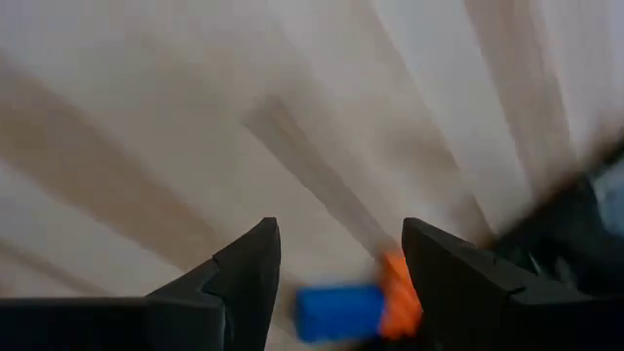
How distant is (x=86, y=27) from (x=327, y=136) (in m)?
0.121

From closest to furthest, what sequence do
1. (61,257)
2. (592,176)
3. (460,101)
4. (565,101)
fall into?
(61,257) → (460,101) → (565,101) → (592,176)

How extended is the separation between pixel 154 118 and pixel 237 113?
0.130 feet

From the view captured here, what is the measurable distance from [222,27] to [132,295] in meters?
0.164

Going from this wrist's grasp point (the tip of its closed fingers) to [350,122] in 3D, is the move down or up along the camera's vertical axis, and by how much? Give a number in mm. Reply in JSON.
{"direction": "up", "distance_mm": 50}

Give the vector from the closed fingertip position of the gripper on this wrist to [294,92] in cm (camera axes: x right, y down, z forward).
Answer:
(-2.2, -6.4, 5.8)

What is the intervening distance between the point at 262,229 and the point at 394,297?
0.189m

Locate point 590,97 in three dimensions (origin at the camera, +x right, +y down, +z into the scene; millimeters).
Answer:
(201, -59, 231)

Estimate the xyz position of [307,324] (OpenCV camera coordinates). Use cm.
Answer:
(-0.7, 10.6, 22.8)

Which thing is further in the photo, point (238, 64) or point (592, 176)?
point (592, 176)

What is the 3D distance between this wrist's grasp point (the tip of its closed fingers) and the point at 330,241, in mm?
112

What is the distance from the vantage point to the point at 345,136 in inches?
7.38

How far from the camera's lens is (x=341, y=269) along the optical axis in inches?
9.16

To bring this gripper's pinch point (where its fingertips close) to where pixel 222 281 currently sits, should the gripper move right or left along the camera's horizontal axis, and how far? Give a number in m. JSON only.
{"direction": "left", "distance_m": 0.029}

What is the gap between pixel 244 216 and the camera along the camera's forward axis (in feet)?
0.625

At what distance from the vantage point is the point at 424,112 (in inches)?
7.71

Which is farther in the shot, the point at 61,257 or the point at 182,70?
the point at 61,257

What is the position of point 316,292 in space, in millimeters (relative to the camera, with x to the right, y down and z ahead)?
(-1, 84, 232)

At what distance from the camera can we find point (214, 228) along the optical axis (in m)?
0.189

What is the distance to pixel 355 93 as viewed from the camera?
6.98 inches

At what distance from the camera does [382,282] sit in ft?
0.825

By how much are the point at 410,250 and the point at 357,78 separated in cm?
10.7

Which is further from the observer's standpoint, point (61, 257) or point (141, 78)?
point (61, 257)

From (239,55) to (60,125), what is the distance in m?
0.087

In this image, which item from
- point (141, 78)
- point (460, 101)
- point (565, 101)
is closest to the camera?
point (141, 78)

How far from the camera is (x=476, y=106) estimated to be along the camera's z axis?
205 millimetres

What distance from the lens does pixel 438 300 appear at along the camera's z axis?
84 mm
